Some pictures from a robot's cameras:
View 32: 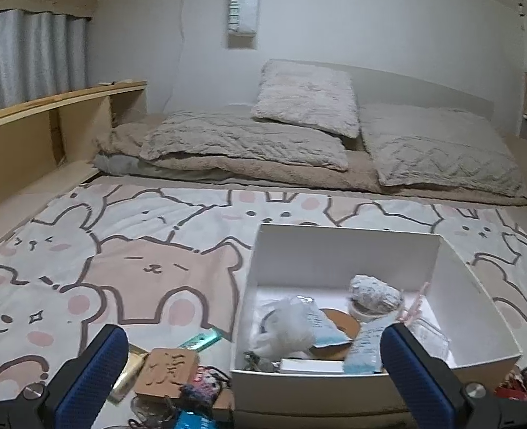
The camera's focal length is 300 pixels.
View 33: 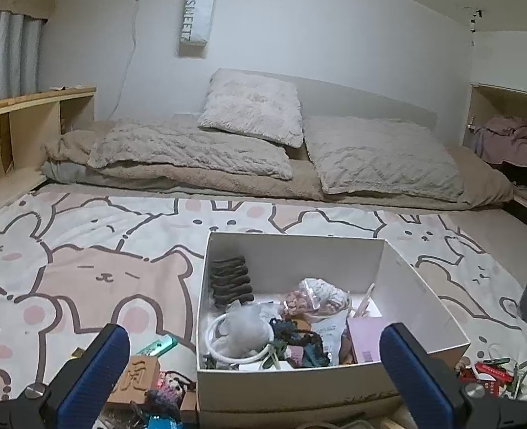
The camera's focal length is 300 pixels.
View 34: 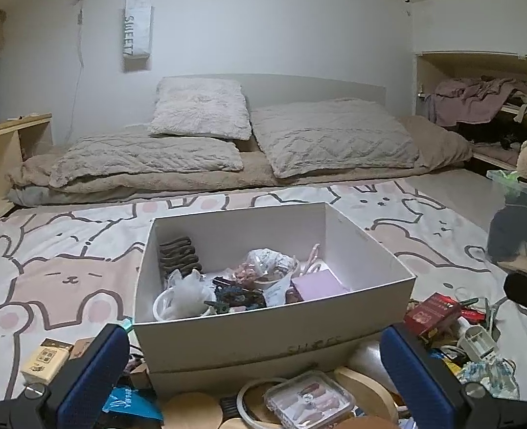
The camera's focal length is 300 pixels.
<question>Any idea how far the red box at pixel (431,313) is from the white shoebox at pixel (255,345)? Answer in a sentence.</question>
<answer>That's roughly 9.5 inches.</answer>
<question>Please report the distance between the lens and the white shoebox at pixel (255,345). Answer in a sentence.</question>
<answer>I'd say 11.0 inches.</answer>
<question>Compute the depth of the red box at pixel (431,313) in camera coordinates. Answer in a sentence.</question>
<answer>It's roughly 13.4 inches from the lens.</answer>
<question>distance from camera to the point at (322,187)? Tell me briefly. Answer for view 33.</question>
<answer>About 39.3 inches.</answer>
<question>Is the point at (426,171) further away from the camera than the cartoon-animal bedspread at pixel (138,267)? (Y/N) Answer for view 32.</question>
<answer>Y</answer>
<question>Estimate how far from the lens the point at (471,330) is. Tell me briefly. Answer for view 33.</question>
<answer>17.6 inches from the camera.</answer>
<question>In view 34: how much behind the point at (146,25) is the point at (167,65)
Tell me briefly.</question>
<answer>6.9 inches more distance.</answer>
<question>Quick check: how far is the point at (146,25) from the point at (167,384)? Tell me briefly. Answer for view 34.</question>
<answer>Roughly 51.1 inches in a straight line.</answer>
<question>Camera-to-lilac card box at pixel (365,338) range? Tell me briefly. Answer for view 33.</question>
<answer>14.8 inches or so.</answer>
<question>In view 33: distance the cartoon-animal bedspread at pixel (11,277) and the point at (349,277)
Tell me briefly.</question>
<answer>approx 25.1 inches</answer>
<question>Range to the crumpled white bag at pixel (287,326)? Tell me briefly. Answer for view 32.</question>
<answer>Looks like 12.1 inches.</answer>
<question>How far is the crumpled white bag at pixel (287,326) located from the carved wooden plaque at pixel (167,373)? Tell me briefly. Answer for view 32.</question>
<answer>Close to 5.8 inches.</answer>
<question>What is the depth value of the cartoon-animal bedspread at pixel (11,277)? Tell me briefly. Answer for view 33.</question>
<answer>Looks like 15.9 inches.</answer>
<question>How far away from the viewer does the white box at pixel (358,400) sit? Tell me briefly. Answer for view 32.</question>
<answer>Close to 8.9 inches.</answer>
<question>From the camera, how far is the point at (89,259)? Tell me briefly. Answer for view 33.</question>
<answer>Roughly 20.8 inches.</answer>
